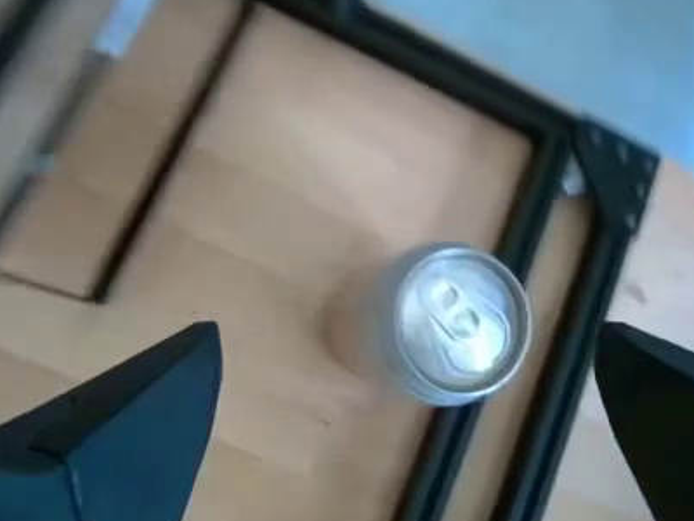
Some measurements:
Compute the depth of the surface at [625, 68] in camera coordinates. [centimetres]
134.3cm.
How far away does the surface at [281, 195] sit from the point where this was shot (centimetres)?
33.1cm.
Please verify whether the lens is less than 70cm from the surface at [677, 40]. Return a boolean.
False
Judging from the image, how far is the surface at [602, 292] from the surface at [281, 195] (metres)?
0.202m.
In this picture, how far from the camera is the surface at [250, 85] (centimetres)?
33.8cm.
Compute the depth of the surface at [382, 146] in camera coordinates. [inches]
13.6in.
